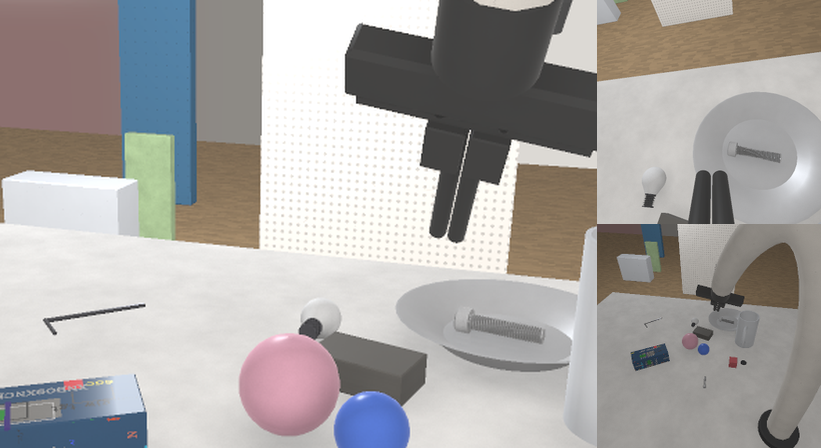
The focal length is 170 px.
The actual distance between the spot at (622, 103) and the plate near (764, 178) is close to 26.7 centimeters.
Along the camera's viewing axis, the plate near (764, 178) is 20.9 centimeters out.
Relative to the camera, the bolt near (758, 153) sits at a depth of 21.2 centimeters.
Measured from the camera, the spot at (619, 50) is 150.7 centimeters away.
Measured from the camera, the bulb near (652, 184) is 20.6 centimeters away.
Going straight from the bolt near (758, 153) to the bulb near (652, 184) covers 13.1 centimeters.
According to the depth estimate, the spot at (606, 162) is 26.2 centimeters from the camera.
